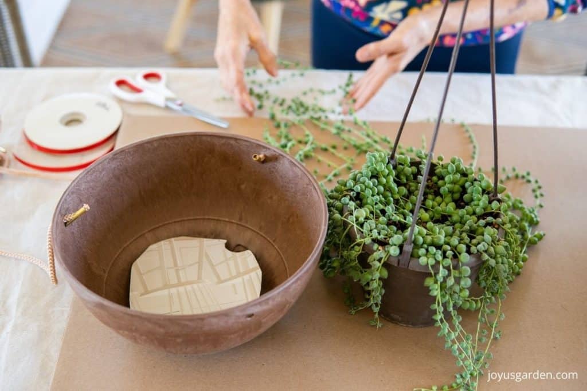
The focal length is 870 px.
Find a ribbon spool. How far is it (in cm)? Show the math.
Location: (60, 159)
Edges: (17, 160), (113, 148)
Apparent span = √((113 − 17)² + (160 − 148)²) = 97 px
True span ≈ 12.9 cm
Depth = focal length × true span / apparent span = 870 × 12.9 / 97 = 115.7 cm
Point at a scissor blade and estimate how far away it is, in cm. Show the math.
Location: (198, 114)
Edges: (167, 102), (227, 125)
Apparent span = √((227 − 167)² + (125 − 102)²) = 64 px
True span ≈ 9.2 cm
Depth = focal length × true span / apparent span = 870 × 9.2 / 64 = 125.1 cm
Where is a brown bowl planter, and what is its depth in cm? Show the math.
Location: (195, 210)
Edges: (54, 245), (327, 217)
Apparent span = √((327 − 54)² + (245 − 217)²) = 274 px
True span ≈ 32.3 cm
Depth = focal length × true span / apparent span = 870 × 32.3 / 274 = 102.6 cm
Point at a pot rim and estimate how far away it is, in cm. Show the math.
Location: (194, 316)
Edges: (55, 251), (325, 222)
Apparent span = √((325 − 55)² + (251 − 222)²) = 272 px
True span ≈ 27.4 cm
Depth = focal length × true span / apparent span = 870 × 27.4 / 272 = 87.6 cm
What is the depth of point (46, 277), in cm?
103.6
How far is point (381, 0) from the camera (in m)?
1.351
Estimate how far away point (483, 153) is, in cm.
120.0
